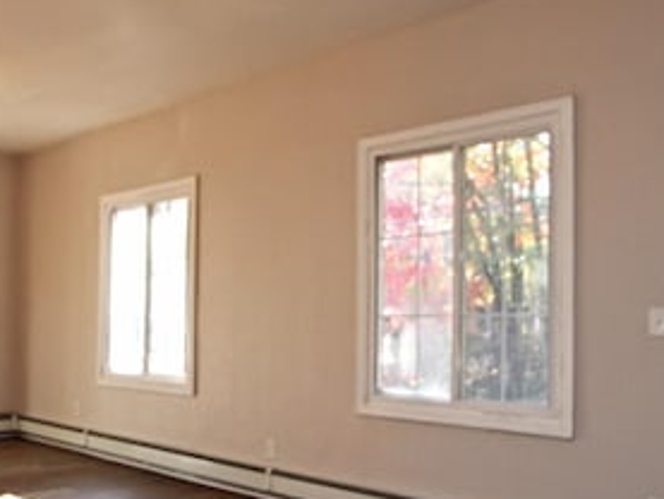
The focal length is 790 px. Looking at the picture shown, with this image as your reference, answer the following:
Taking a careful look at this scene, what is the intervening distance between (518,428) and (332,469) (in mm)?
1390

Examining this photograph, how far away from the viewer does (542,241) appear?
4.27 metres

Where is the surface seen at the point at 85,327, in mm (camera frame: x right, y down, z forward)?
(-2361, 746, 7332)

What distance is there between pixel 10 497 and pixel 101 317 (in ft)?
7.14

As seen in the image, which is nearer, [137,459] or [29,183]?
[137,459]

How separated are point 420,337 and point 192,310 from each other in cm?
217

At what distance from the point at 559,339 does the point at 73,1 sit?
3198 millimetres

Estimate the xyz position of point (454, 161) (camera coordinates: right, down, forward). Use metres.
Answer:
(0.69, -0.49, 4.65)

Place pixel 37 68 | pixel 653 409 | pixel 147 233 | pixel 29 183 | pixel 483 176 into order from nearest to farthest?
pixel 653 409
pixel 483 176
pixel 37 68
pixel 147 233
pixel 29 183

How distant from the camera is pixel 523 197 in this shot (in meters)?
4.37

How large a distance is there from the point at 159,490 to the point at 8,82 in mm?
3242

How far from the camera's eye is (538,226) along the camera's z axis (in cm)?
430

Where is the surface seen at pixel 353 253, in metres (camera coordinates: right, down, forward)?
(0.13, 0.03, 5.07)

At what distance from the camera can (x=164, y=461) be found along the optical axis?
6183mm

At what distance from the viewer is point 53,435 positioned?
7523mm

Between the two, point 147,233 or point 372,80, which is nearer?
point 372,80

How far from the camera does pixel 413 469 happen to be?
15.1ft

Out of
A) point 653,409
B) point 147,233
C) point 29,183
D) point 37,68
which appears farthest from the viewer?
point 29,183

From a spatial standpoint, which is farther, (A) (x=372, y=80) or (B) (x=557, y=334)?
(A) (x=372, y=80)

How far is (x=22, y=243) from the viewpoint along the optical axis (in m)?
8.30

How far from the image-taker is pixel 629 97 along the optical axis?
4.00 m

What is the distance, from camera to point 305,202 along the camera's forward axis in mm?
5388

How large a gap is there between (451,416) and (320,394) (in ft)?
3.44
